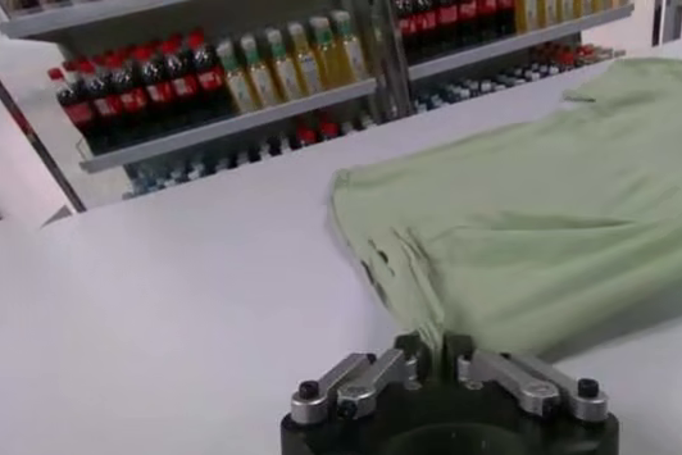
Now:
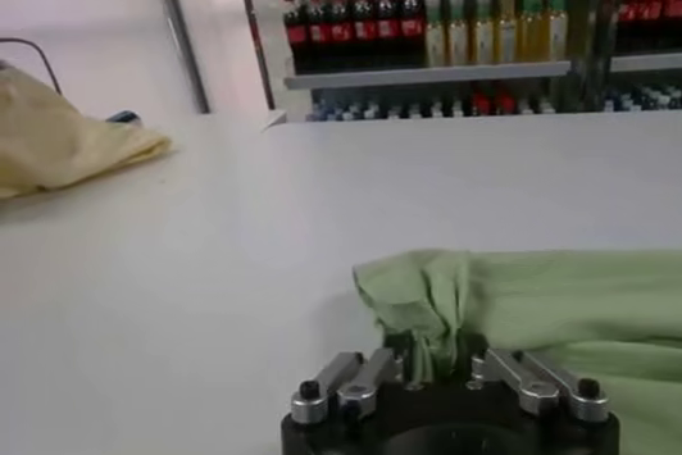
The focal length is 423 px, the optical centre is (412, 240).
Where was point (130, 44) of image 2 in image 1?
out of view
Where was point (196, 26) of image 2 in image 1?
out of view
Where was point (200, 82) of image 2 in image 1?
out of view
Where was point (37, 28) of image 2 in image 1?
out of view
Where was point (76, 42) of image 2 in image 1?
out of view
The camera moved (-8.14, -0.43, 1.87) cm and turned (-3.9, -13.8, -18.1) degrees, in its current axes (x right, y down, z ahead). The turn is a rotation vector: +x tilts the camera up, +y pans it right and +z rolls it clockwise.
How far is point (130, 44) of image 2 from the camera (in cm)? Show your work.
Same point in image 1: out of view, so can't triangulate
Depth ≈ 190.0 cm
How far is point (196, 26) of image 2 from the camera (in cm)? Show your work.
Same point in image 1: out of view, so can't triangulate
Depth ≈ 193.8 cm
